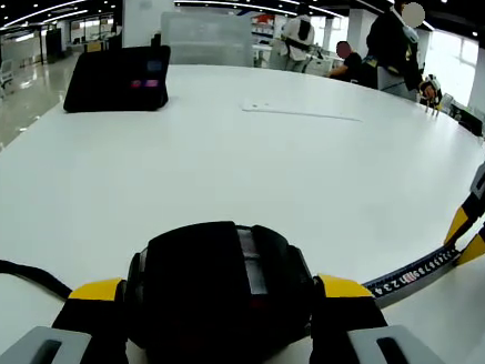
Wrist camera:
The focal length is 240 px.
the point at column 122, row 19 z distance from camera: 3537 mm
the point at column 39, row 167 to the black case at column 216, row 295 dist: 312 mm
estimated depth of the black case at column 216, row 295: 66 mm
sensor-to-point at column 395, row 277 distance: 150 mm
lens-to-point at column 297, row 176 distance: 290 mm
distance from camera to the point at column 355, row 86: 1028 mm
the point at column 39, row 167 distance from viewpoint: 227 mm
Distance (the point at column 395, row 277, the point at column 122, row 19): 5474 mm
